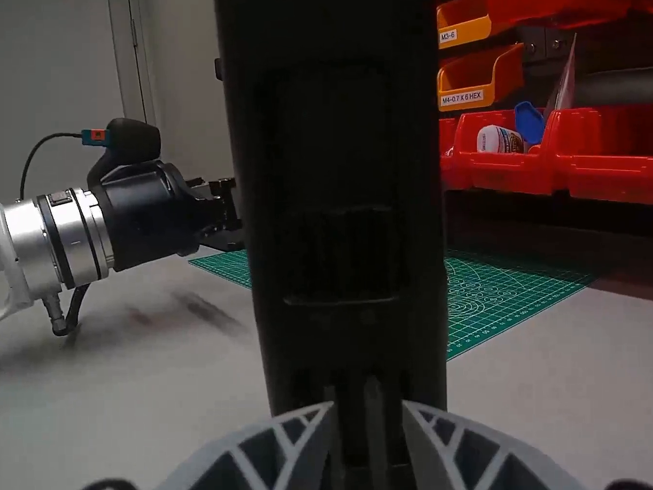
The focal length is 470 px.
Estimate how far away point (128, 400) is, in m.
0.28
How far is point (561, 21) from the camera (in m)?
0.46
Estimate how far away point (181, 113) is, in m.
1.86
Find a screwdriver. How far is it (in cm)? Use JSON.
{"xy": [335, 137], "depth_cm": 10.8}
